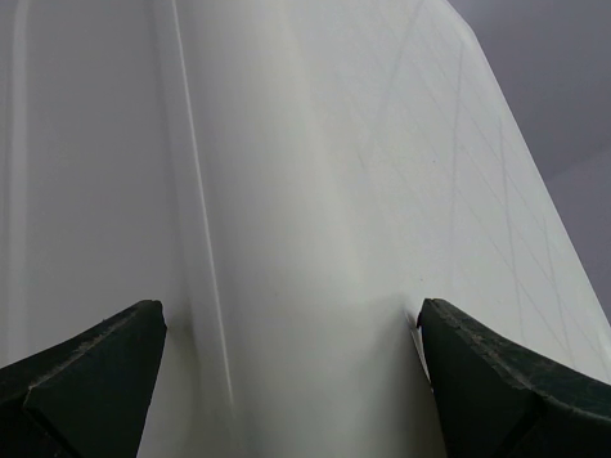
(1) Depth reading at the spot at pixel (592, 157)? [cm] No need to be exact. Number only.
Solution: 74
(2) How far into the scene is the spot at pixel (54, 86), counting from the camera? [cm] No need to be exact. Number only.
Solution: 23
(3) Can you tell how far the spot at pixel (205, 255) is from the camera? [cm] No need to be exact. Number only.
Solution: 13
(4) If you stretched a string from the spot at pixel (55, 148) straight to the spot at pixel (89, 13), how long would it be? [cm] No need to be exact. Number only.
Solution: 6
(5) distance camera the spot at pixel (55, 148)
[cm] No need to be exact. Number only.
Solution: 22
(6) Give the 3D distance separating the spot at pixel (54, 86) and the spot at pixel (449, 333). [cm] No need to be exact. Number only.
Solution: 21
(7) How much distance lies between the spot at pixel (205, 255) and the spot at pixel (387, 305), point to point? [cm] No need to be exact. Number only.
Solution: 5
